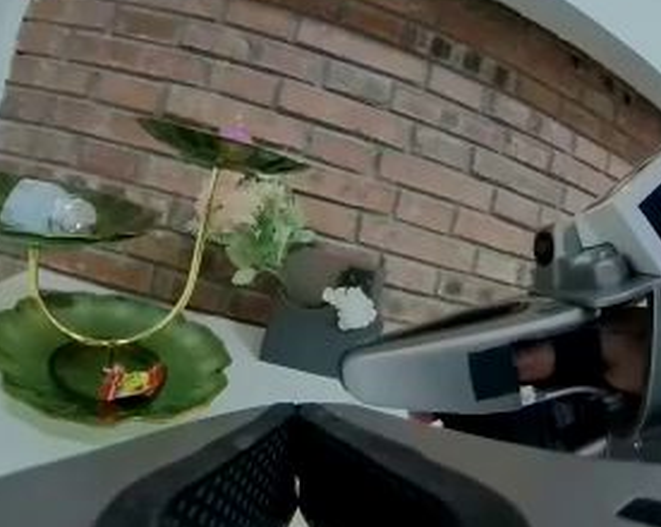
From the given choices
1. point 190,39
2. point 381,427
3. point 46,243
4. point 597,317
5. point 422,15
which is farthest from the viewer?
point 422,15

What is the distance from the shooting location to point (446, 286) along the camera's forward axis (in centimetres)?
67.1

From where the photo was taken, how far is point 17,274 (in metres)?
0.496

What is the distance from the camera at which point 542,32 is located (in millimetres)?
605

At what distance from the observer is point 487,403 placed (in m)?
0.132

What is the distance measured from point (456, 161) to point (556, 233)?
1.645ft

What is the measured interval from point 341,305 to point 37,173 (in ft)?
1.756

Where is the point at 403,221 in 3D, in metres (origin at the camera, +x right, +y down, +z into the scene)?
(0.128, -0.072, 0.625)

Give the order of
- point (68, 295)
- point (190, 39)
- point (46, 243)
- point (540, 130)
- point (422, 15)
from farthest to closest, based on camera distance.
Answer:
1. point (540, 130)
2. point (422, 15)
3. point (190, 39)
4. point (68, 295)
5. point (46, 243)

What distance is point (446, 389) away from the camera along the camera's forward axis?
13.6cm

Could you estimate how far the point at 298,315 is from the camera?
495 mm

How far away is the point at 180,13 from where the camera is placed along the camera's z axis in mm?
469

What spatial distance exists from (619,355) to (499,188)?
23.52 inches

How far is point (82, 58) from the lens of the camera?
0.449m

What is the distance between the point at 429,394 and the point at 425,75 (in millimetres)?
592

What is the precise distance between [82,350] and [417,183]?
556 millimetres

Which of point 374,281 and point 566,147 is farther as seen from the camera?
point 566,147

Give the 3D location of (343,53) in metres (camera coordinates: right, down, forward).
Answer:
(0.027, -0.345, 0.541)

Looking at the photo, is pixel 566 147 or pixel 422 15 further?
pixel 566 147

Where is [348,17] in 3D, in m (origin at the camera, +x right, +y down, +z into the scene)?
(0.038, -0.409, 0.528)

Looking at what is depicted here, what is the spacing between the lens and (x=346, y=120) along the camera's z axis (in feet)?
1.861

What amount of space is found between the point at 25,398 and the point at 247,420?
0.234 metres

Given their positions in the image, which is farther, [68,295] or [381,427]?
[68,295]
